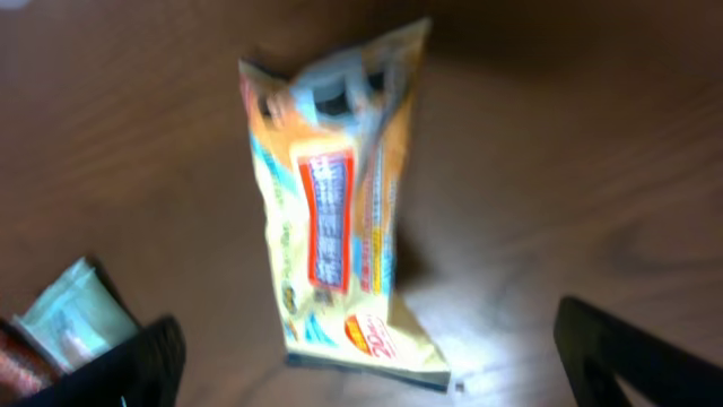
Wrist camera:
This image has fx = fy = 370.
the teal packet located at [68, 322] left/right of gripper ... left
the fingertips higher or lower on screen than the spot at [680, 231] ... lower
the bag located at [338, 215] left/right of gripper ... left
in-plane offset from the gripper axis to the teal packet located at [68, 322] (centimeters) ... left 23.7 and down 14.1
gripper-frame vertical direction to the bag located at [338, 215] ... down
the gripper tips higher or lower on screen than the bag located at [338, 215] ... lower
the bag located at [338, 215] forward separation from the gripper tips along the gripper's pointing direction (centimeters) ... 12.6
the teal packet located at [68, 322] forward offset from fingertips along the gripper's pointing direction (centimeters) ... 15.4
